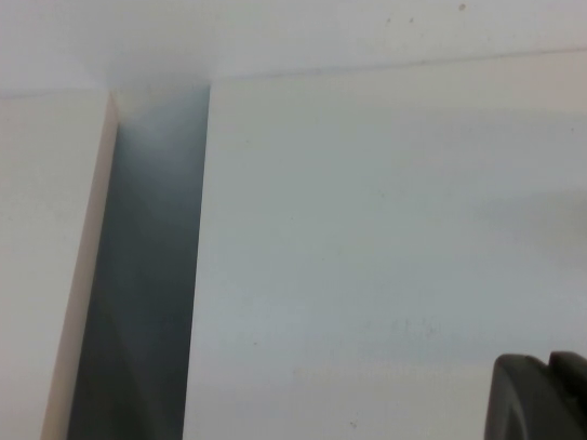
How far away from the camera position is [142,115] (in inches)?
24.53

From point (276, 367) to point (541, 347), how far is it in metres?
0.134

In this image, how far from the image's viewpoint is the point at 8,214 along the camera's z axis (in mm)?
462

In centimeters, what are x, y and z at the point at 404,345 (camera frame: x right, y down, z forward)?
(5.8, 6.5, 33.8)

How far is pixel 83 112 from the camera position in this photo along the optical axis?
1.892ft

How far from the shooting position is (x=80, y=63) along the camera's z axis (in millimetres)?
590

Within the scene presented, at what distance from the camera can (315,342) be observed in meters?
0.343

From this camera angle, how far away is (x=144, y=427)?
2.721 feet

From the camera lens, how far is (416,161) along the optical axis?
47.4 centimetres

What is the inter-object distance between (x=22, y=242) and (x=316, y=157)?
0.703ft

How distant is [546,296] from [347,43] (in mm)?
316

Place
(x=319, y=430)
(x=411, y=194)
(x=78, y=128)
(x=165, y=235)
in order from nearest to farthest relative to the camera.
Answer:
(x=319, y=430), (x=411, y=194), (x=78, y=128), (x=165, y=235)

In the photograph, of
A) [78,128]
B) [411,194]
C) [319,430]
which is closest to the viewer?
[319,430]

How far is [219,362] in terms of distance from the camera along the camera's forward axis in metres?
0.336

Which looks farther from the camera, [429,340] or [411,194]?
[411,194]

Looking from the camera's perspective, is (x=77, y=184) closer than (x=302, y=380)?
No

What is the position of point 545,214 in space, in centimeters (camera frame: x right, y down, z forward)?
(15.8, -0.3, 41.6)

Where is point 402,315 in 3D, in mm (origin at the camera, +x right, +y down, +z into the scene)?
(59, 52, 355)

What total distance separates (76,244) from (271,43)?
26.3 centimetres

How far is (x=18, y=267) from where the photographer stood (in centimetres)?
41.6

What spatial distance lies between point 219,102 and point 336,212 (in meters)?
0.192

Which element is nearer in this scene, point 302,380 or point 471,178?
point 302,380

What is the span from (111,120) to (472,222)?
0.339 m
